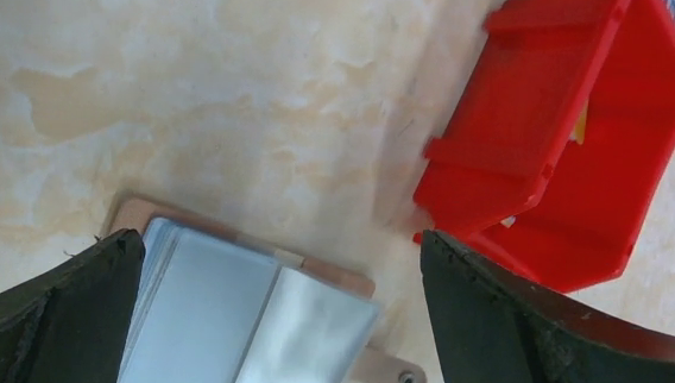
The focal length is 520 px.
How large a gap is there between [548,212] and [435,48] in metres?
0.149

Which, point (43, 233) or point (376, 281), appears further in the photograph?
point (376, 281)

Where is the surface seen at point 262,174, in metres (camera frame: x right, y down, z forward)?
(-0.038, -0.009, 0.253)

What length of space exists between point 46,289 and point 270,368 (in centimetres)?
19.0

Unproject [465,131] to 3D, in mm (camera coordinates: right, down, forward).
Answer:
(75, -36, 316)

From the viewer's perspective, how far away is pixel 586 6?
28.5cm

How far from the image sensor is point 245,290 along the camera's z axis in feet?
0.789

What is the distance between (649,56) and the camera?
0.334 meters

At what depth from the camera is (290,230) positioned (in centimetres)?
27.0

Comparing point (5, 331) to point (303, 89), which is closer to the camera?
point (5, 331)

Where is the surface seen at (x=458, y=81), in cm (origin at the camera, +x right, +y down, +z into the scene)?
(7.3, -6.8, 32.5)

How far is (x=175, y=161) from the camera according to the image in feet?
0.734

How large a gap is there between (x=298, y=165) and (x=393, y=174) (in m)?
0.068

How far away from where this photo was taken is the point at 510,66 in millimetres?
308

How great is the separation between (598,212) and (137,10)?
30.7 cm

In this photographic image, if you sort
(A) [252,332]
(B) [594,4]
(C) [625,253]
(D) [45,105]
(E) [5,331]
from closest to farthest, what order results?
1. (E) [5,331]
2. (D) [45,105]
3. (A) [252,332]
4. (B) [594,4]
5. (C) [625,253]

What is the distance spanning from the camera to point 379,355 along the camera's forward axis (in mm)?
326

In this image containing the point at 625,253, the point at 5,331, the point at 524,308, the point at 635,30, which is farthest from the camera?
the point at 625,253

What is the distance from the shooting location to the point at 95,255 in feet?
0.375

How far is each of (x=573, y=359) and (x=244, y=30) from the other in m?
0.198

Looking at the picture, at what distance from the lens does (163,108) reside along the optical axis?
0.216 m

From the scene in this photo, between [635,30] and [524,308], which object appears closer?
[524,308]

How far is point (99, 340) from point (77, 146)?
0.114m
